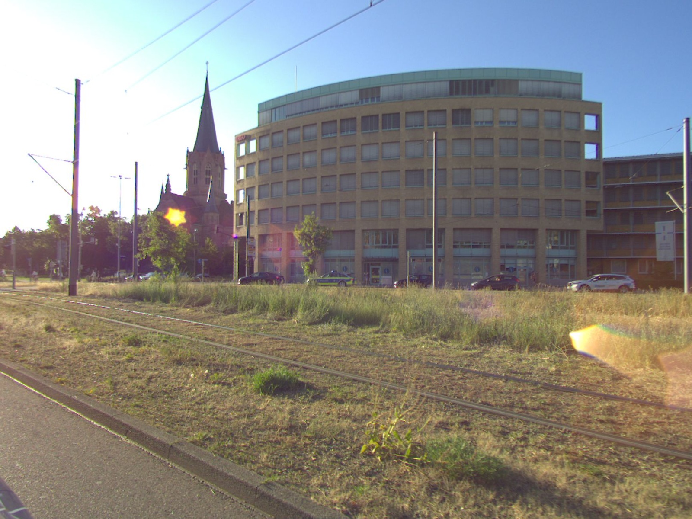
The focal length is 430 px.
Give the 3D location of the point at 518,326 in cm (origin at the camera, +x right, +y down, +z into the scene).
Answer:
(375, 142, 961)

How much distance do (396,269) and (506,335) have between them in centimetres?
4522

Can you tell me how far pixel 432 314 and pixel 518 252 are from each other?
45.7 m

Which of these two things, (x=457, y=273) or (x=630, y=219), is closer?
(x=457, y=273)

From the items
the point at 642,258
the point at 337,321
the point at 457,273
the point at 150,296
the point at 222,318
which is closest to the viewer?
the point at 337,321

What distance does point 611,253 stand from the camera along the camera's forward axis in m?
58.6

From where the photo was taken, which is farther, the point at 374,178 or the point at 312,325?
the point at 374,178

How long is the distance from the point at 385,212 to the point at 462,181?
9.81 m

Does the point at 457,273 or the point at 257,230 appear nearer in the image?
the point at 457,273

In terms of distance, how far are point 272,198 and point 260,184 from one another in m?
3.38

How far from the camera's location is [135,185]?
127ft

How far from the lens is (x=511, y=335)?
8460 mm

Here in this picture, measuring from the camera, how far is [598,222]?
2141 inches

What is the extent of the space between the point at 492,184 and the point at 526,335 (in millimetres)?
47431

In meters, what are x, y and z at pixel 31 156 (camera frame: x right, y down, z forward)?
(-15.95, -5.08, 21.09)

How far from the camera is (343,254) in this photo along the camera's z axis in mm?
55623

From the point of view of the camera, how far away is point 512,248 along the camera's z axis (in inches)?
2129

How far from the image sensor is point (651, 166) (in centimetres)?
6034

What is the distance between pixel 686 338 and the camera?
7.74m

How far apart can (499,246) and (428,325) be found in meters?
45.4

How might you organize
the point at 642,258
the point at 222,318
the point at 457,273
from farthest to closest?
the point at 642,258 → the point at 457,273 → the point at 222,318

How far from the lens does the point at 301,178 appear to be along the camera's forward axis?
189 ft

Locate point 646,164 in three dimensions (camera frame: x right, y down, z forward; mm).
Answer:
(38665, -11811, 57604)
